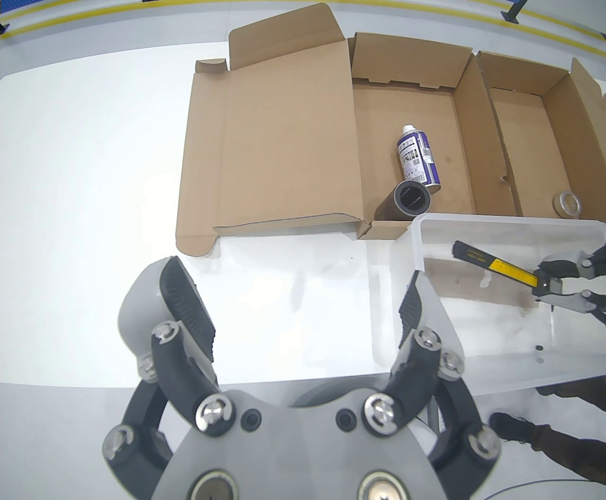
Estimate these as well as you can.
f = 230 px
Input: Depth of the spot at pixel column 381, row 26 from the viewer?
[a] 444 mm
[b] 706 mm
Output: [a]
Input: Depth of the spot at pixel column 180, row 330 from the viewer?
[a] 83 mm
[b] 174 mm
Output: [a]
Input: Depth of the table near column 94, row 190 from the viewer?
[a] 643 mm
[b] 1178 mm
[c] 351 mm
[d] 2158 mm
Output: [c]
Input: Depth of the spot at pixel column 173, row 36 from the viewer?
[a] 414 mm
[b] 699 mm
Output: [a]
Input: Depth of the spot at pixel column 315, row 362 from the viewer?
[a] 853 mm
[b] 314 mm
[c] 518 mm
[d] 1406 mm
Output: [b]
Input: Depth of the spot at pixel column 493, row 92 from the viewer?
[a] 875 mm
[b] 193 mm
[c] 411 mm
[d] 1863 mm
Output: [c]
